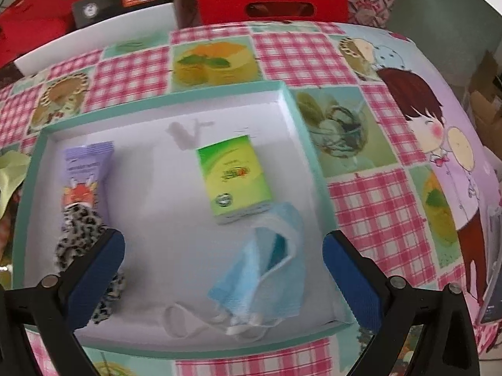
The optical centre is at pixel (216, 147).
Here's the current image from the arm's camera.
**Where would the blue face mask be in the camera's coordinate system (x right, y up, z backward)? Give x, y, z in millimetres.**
[26, -69, -124]

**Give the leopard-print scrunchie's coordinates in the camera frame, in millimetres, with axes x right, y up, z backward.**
[-98, -47, -136]

